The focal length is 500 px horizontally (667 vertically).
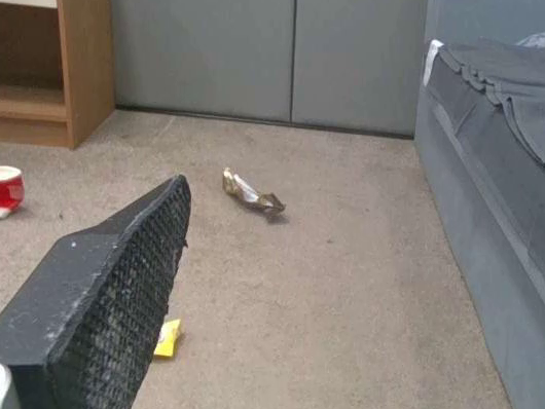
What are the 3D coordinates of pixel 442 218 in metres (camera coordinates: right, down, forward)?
(0.400, 0.026, 1.132)

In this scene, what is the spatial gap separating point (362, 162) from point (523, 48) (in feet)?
1.588

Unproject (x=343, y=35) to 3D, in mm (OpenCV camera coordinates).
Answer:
(221, -387, 1502)

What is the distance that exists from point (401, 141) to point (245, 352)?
3.020 feet

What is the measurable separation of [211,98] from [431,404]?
1.099 m

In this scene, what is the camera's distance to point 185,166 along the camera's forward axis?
1322mm

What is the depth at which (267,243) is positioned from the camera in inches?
41.25

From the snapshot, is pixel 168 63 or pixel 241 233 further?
pixel 168 63

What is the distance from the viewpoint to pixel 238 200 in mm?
1190

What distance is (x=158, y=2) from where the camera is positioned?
1.543 m

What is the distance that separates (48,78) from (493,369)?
4.535 feet

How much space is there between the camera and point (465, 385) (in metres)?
0.747

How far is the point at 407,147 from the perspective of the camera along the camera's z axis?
1492 millimetres

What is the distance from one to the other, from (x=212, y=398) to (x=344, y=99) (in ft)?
3.286

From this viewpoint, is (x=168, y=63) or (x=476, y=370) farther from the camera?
(x=168, y=63)

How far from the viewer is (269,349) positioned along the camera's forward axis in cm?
80.3

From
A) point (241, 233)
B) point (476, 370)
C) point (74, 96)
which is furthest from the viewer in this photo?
point (74, 96)

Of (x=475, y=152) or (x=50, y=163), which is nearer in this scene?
(x=475, y=152)

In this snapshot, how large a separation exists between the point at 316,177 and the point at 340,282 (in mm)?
392

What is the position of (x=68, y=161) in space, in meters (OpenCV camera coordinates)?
(-0.486, -0.080, 1.313)

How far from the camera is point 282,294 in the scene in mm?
912

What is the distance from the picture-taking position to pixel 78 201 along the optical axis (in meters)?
1.153

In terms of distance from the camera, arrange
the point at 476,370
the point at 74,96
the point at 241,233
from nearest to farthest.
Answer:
the point at 476,370 → the point at 241,233 → the point at 74,96
